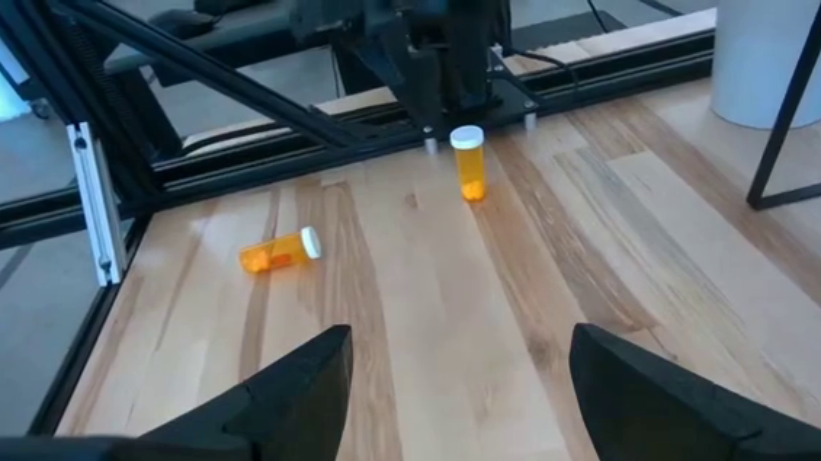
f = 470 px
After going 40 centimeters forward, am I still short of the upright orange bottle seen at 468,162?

no

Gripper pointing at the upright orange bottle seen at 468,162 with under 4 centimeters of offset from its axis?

yes

